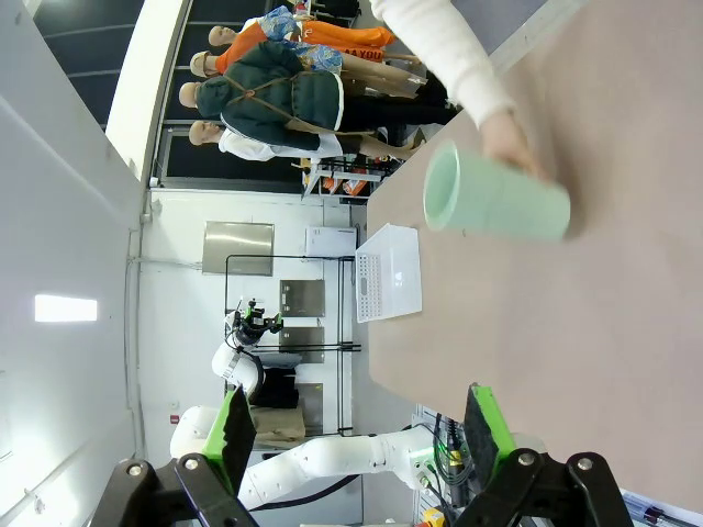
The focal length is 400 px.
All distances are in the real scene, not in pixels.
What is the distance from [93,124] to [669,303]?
3.151 metres

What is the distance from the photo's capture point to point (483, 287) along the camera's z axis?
0.650 meters

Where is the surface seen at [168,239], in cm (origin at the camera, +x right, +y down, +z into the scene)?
(-201.1, -37.3, 395.1)

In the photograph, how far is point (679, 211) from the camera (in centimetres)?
29.8

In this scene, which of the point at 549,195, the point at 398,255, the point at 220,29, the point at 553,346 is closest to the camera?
the point at 549,195

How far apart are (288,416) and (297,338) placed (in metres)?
0.821

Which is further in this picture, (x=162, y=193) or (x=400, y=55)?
(x=162, y=193)

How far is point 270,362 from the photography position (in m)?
3.949

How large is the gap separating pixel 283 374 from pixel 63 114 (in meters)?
3.110

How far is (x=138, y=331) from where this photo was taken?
3.748 meters

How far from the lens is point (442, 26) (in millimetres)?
444

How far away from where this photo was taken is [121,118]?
3476mm

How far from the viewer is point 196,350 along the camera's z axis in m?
3.888

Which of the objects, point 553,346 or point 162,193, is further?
point 162,193

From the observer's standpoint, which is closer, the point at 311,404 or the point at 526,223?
the point at 526,223

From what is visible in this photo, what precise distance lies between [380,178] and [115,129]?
9.259 feet

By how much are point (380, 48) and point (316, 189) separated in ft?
4.932

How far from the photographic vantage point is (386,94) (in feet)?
7.685

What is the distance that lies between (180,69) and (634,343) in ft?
16.760

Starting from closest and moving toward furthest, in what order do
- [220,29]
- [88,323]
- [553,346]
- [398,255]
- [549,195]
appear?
[549,195] < [553,346] < [398,255] < [220,29] < [88,323]

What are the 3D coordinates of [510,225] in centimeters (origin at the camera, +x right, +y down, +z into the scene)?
(17.1, -5.5, 41.9)

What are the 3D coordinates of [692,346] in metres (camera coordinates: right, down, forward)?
(0.322, 0.069, 0.279)

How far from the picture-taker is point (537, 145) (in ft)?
1.670
